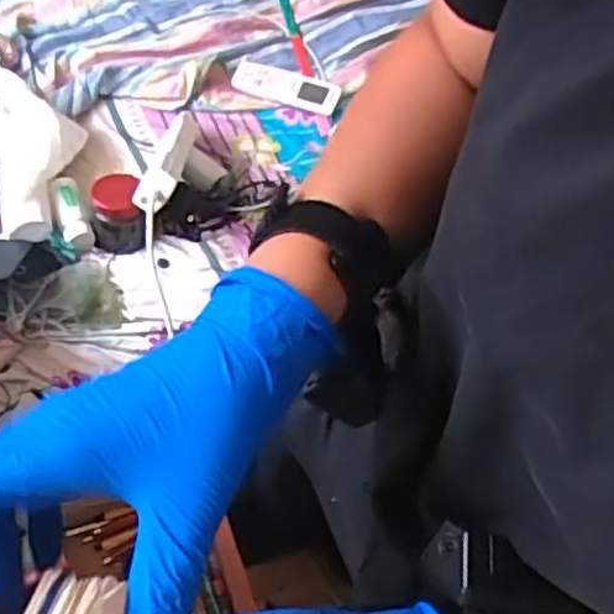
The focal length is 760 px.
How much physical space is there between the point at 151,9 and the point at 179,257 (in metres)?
0.498

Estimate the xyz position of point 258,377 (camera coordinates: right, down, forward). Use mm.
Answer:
(-18, 26, 277)

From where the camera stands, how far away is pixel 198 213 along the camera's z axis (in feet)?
3.382

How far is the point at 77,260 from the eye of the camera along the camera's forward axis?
3.241ft

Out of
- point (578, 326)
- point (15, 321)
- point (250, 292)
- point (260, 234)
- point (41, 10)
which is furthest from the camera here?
point (41, 10)

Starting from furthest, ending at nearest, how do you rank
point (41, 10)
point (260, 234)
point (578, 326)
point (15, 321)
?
point (41, 10) → point (15, 321) → point (260, 234) → point (578, 326)

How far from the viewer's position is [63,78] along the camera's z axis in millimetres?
1154

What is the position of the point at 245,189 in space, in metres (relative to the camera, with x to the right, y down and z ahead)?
(-0.088, -0.163, 1.071)

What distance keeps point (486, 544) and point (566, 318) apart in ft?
0.388

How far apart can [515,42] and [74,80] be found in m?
1.022

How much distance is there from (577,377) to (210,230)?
82.4cm

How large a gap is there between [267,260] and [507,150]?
4.45 inches

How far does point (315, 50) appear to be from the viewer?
121.3 centimetres

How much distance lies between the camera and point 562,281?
0.232 meters

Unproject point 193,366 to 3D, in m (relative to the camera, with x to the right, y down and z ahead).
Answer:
(-0.042, 0.022, 0.278)

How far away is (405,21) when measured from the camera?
1.245 m

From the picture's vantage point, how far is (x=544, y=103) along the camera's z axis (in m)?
0.242

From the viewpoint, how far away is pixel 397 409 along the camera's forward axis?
36.7cm

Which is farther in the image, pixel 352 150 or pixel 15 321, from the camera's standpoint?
pixel 15 321

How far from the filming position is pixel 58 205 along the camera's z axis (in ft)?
3.310

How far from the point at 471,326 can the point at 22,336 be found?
77.4 cm

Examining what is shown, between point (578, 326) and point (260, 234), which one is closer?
point (578, 326)
